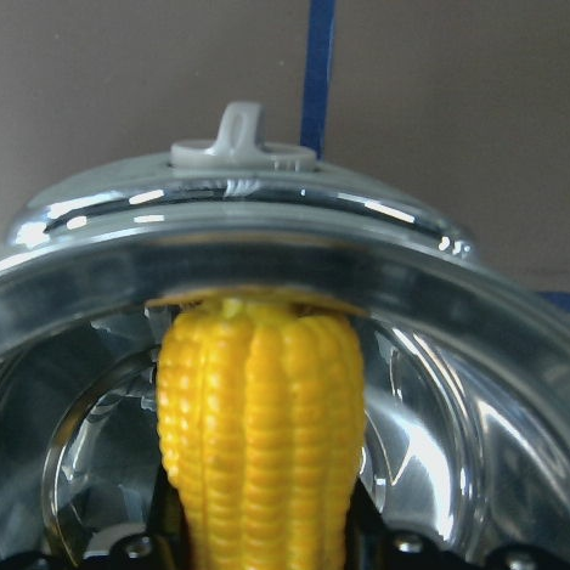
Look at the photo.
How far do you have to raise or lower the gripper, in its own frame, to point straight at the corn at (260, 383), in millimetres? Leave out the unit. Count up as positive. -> +43
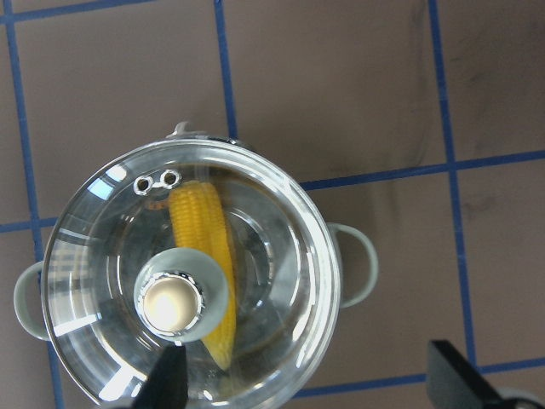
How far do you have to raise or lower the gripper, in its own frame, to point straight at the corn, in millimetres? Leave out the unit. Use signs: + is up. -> +29
